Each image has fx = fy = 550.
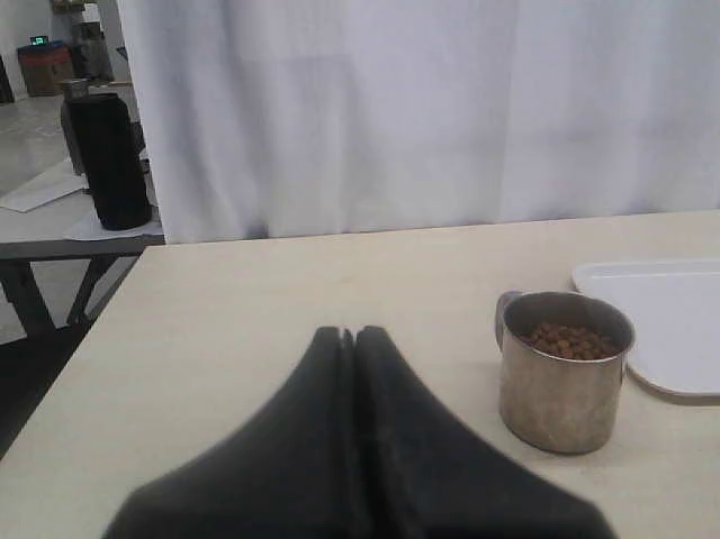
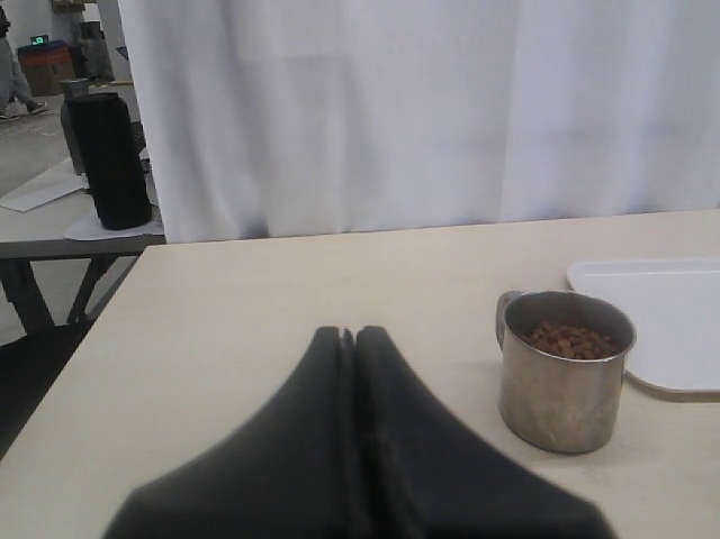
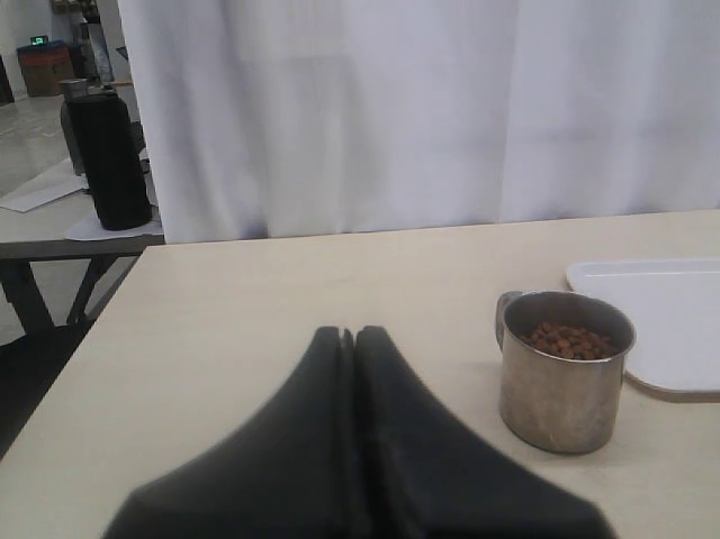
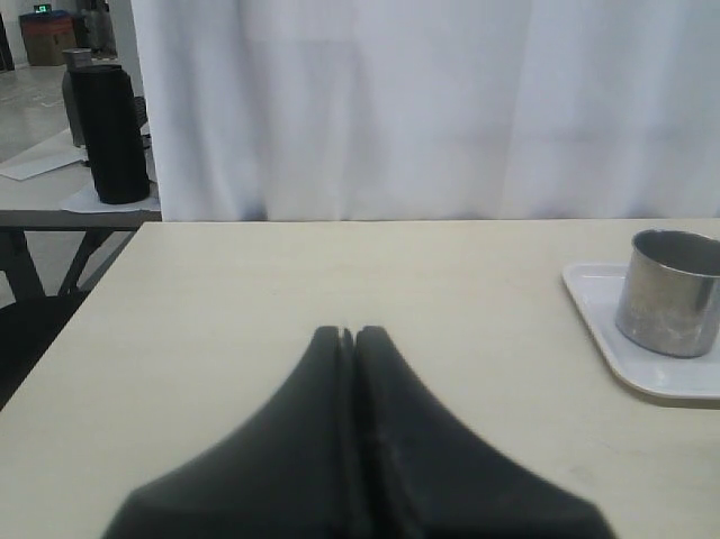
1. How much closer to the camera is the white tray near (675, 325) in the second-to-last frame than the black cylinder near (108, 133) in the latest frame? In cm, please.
24.8 centimeters.
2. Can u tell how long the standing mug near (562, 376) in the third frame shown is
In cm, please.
Roughly 10.7 centimeters.
